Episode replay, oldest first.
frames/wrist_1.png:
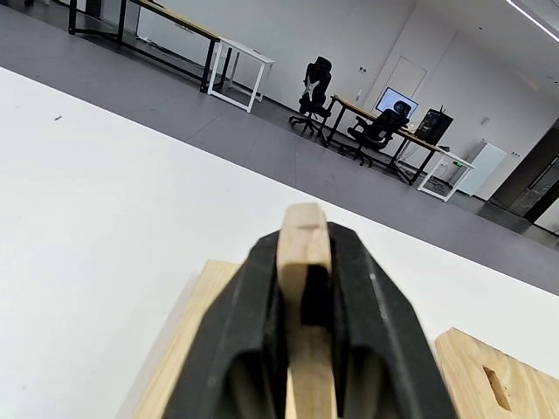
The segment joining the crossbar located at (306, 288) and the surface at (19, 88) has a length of 528 millimetres.
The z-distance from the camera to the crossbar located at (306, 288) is 65 millimetres.
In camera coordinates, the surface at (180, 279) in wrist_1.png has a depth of 229 millimetres.
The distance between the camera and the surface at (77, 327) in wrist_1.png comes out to 165 millimetres.
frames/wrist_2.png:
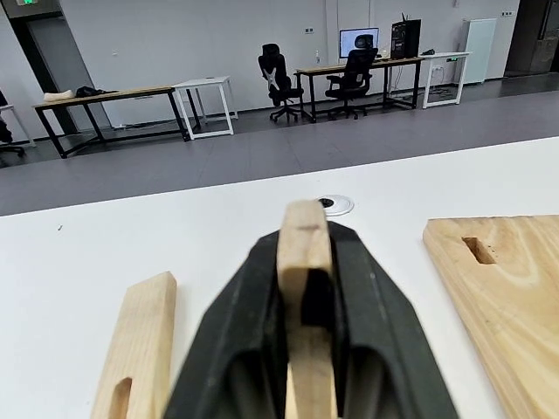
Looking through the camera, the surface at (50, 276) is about 282 millimetres away.
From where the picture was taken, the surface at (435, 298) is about 204 millimetres away.
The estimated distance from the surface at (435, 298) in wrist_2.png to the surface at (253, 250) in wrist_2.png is 187 millimetres.
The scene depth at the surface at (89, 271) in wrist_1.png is 199 millimetres.
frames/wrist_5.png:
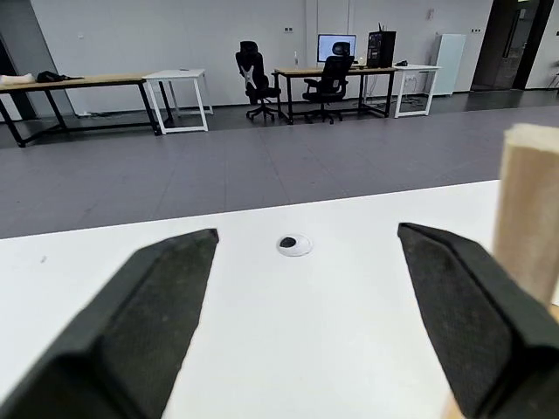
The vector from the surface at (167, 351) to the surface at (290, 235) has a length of 400 millimetres.
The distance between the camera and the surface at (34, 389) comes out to 41 millimetres.
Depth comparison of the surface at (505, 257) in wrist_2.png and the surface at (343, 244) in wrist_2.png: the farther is the surface at (505, 257) in wrist_2.png.
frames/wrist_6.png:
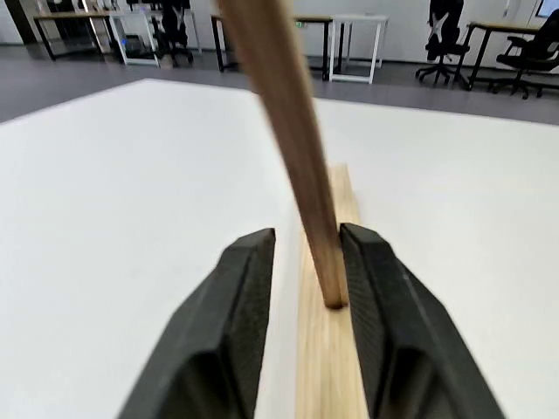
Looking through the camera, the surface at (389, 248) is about 72 millimetres away.
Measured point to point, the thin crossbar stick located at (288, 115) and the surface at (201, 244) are 155 millimetres apart.
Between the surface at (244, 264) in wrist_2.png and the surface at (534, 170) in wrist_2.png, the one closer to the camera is the surface at (244, 264) in wrist_2.png.
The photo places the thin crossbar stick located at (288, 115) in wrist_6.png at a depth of 63 millimetres.
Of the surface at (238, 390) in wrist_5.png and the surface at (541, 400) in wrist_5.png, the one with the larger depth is the surface at (238, 390) in wrist_5.png.
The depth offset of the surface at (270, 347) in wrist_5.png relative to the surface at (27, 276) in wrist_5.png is -101 millimetres.
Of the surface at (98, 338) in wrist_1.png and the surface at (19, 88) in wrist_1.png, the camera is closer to the surface at (98, 338) in wrist_1.png.
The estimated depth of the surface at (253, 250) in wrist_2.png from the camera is 72 millimetres.
